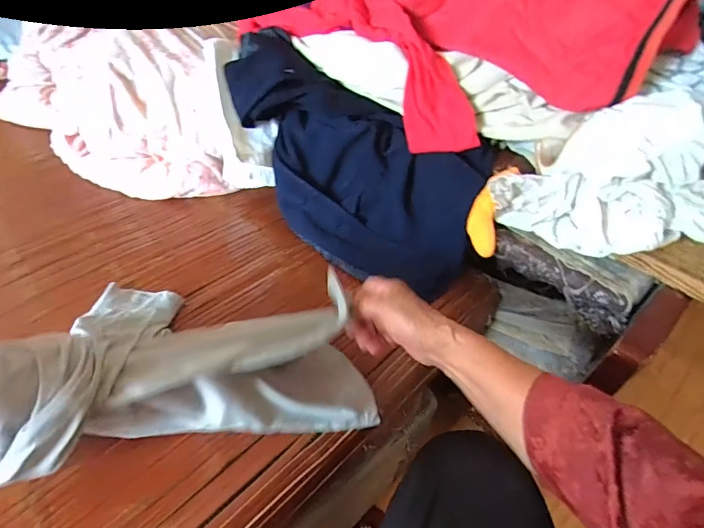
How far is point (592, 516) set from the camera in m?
0.336

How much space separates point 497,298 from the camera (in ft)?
2.314

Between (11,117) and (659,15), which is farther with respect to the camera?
(11,117)

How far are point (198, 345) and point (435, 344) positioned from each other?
227 millimetres

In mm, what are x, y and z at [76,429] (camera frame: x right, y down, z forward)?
(-227, 136, 345)

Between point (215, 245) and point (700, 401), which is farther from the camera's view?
point (700, 401)

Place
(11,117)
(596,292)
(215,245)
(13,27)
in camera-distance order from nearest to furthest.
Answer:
(596,292) → (215,245) → (11,117) → (13,27)

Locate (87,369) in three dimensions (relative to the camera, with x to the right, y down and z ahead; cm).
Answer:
(-21.8, 8.7, 34.6)

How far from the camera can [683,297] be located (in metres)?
0.585

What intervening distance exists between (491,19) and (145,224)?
2.096ft

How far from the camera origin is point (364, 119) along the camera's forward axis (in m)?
0.735

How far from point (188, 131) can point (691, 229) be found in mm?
758

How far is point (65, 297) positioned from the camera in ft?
1.975

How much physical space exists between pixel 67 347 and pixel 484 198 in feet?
1.759

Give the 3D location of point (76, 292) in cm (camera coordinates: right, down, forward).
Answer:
(-40.2, 4.1, 61.3)

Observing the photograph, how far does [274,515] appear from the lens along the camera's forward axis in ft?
1.527

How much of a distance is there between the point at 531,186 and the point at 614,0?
0.258 meters

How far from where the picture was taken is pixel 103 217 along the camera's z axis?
0.751 metres

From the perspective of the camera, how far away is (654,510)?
29.7cm

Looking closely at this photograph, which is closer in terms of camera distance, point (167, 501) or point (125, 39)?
point (167, 501)

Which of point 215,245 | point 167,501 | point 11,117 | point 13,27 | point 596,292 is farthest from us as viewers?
point 13,27

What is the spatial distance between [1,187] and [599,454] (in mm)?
984

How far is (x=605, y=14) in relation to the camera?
0.609 meters
